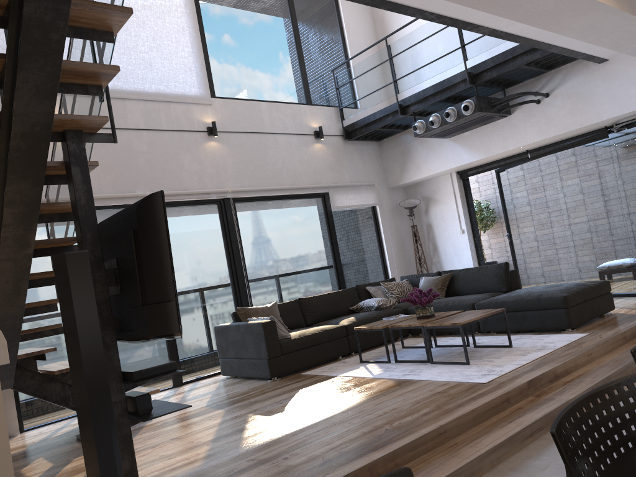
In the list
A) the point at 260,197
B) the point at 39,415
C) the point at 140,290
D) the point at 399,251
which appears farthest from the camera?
the point at 399,251

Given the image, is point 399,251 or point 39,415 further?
point 399,251

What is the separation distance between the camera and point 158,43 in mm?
6416

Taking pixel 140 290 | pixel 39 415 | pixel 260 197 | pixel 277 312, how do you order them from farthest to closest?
pixel 260 197, pixel 277 312, pixel 39 415, pixel 140 290

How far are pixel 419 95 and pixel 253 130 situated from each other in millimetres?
2179

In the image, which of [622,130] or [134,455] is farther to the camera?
[622,130]

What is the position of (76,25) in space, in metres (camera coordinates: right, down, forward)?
(-1.20, -1.10, 2.72)

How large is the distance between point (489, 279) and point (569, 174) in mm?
2048

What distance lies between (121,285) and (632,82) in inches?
218

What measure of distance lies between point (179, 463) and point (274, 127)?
5.00 metres

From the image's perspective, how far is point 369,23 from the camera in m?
8.89

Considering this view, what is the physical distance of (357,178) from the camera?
8.18m

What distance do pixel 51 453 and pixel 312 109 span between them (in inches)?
215

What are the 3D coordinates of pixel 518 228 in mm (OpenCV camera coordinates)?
(3021, -272, 8282)

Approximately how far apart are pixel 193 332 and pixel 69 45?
11.4 ft

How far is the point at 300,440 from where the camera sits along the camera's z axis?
3262 mm

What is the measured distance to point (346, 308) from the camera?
6.91m

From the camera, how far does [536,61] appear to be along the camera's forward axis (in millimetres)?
6074

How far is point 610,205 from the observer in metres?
6.82

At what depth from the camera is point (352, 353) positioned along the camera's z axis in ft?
19.9

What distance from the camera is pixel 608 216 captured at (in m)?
6.86

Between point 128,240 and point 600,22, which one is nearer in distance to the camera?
point 128,240

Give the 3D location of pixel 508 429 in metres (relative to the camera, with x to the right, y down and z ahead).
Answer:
(1.08, 1.03, 3.11)
